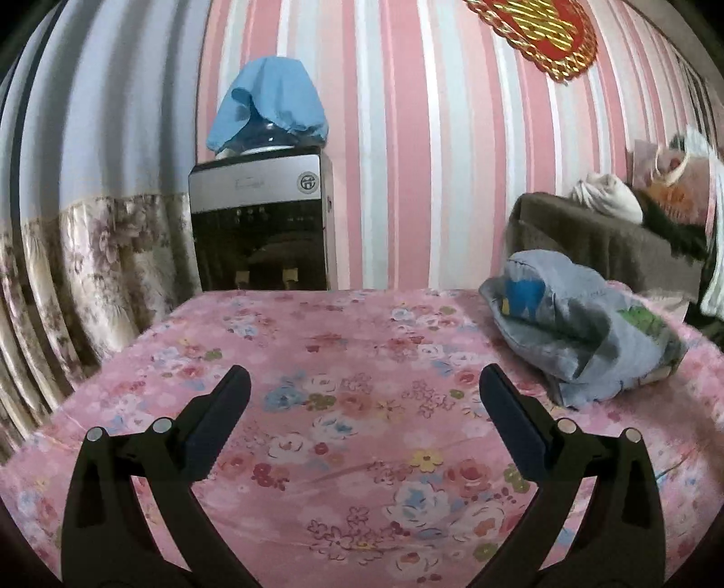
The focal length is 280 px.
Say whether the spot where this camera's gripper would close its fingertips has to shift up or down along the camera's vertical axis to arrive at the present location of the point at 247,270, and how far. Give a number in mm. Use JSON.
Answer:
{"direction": "up", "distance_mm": 97}

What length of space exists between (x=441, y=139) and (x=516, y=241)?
1.502ft

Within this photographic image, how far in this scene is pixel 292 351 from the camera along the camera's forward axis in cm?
33.3

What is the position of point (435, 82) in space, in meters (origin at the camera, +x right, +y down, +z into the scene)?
(0.261, -0.746, 0.747)

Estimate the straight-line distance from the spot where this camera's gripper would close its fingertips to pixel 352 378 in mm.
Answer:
170

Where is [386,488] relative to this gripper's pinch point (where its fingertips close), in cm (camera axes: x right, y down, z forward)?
(1.8, 10.4, 3.4)

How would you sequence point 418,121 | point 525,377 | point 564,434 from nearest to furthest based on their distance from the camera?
1. point 564,434
2. point 525,377
3. point 418,121

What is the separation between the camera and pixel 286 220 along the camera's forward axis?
0.615 meters

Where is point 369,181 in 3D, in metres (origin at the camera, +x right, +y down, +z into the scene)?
(0.028, -0.383, 0.893)

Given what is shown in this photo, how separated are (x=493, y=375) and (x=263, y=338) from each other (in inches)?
12.76

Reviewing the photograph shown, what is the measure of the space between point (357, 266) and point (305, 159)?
1.635ft

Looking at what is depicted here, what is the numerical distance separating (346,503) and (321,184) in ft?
1.927

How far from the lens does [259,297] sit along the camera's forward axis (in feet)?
1.641

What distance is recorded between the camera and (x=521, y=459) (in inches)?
2.60

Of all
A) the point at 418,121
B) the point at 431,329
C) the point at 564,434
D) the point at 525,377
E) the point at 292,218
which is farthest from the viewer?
the point at 418,121

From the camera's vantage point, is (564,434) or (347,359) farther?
(347,359)

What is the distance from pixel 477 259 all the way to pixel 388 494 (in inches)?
38.40

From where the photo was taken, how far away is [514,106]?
75.2 centimetres

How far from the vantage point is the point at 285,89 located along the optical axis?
1.865 ft

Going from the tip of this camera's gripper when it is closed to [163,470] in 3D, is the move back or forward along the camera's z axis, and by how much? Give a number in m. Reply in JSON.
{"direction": "back", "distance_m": 0.085}

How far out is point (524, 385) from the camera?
0.832 feet

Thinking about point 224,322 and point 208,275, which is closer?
point 224,322

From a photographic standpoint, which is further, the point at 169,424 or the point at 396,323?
the point at 396,323

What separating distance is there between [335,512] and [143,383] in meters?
0.257

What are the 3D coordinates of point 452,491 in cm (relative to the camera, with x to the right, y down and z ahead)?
(6.4, 14.0, 15.4)

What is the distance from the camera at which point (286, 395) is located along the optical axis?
265mm

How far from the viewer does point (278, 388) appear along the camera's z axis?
10.76 inches
